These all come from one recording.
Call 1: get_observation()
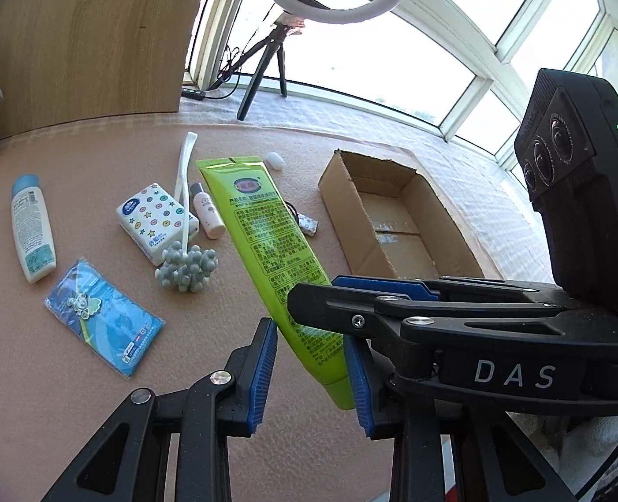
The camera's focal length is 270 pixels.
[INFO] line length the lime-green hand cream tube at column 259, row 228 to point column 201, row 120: 364 mm
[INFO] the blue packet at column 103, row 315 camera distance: 173 mm
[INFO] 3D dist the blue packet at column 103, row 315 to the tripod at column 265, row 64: 453 mm
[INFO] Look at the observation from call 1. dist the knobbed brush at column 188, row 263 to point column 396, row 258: 264 mm
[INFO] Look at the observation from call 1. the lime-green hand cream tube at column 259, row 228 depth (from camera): 133 mm
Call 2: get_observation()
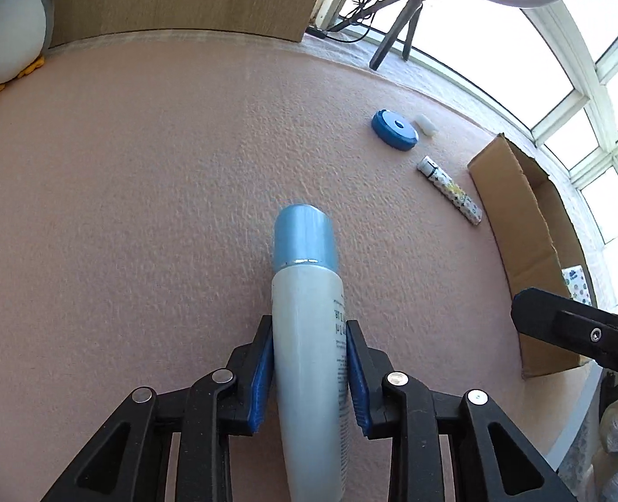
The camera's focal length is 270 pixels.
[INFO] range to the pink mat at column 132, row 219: 124 mm
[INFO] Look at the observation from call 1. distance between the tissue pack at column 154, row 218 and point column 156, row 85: 285 mm
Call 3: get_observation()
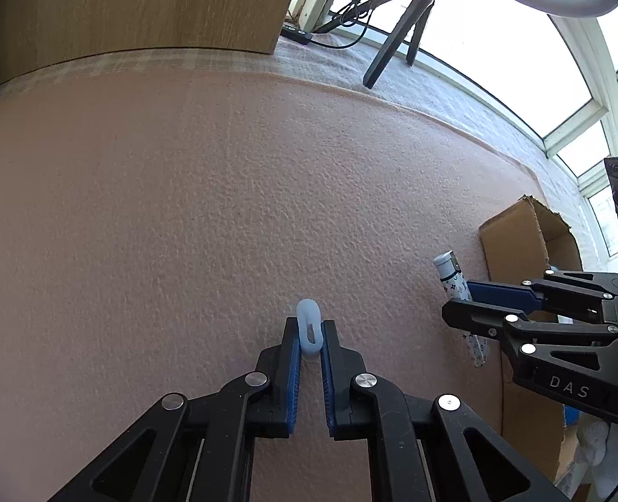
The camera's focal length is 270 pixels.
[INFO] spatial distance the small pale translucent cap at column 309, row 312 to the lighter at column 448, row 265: 99 mm
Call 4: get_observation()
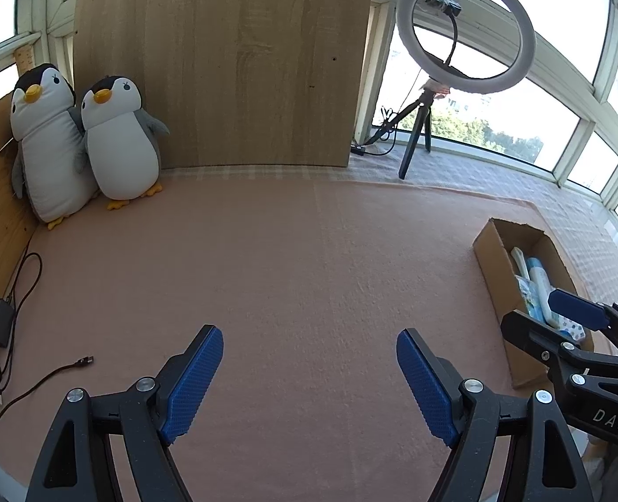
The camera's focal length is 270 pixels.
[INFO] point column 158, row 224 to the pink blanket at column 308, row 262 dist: 237 mm
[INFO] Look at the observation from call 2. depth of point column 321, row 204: 172 mm
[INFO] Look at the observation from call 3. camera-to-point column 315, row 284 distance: 150 mm
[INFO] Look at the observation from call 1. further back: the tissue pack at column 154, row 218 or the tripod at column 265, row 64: the tripod
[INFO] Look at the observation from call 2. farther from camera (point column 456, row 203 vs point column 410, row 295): point column 456, row 203
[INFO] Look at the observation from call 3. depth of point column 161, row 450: 46 mm
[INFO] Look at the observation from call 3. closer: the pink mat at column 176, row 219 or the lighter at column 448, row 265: the pink mat
